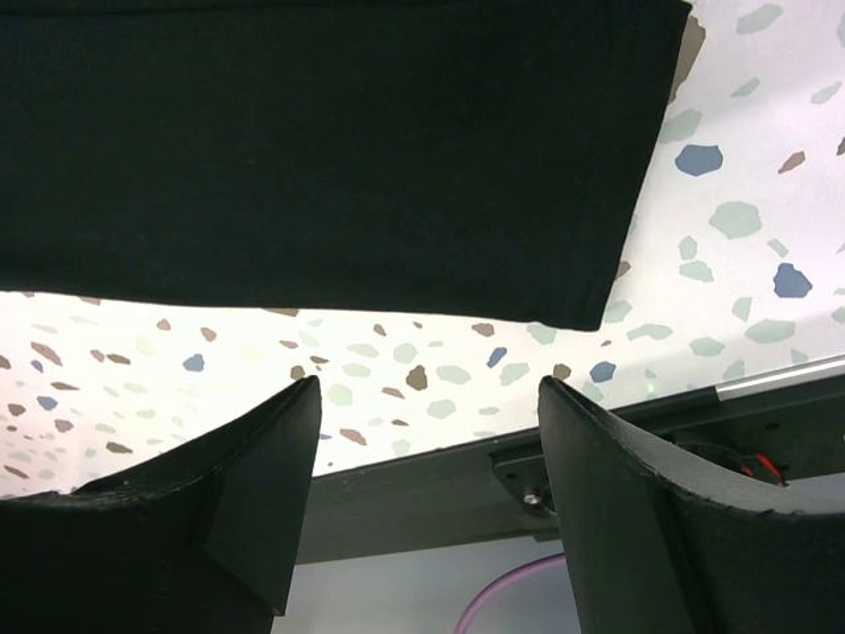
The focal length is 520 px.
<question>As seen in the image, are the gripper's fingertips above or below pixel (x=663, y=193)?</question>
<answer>below</answer>
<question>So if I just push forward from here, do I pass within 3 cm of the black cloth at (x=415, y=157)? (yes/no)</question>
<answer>yes</answer>
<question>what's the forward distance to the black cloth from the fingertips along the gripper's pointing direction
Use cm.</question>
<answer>8.8 cm</answer>
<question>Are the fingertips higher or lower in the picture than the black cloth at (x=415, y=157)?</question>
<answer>lower</answer>
